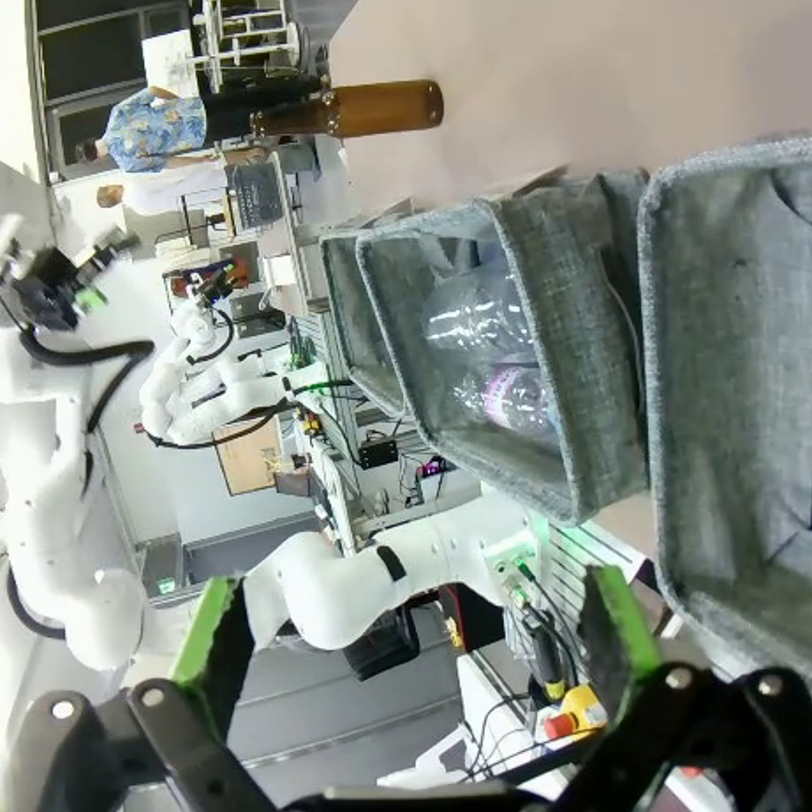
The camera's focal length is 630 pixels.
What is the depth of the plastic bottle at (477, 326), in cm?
56.7
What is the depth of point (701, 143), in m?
0.307
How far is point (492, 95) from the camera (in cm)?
50.7
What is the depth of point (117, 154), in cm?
391.4
